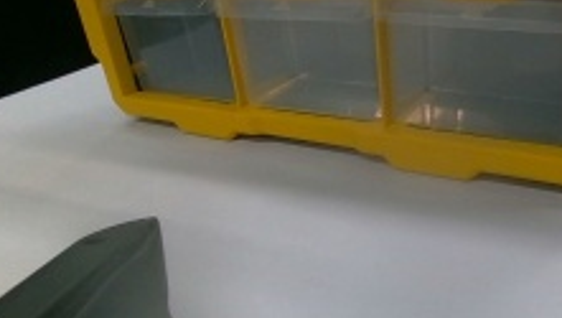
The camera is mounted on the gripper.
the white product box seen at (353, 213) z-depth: white product box not found
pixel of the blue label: blue label not found
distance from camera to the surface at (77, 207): 37 centimeters
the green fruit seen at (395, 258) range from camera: green fruit not found
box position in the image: (352, 36)
